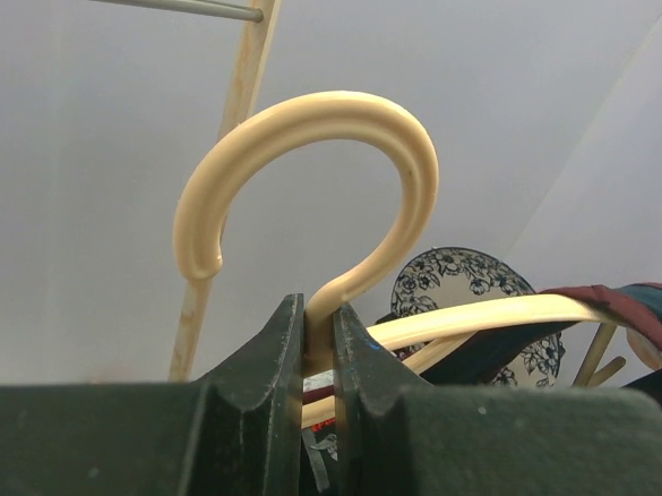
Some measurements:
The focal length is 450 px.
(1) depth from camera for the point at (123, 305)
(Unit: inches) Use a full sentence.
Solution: The distance from the camera to the point at (123, 305) is 23.4 in.
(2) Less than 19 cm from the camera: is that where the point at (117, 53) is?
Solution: No
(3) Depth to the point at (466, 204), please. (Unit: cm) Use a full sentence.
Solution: The point at (466, 204) sits 78.8 cm from the camera.
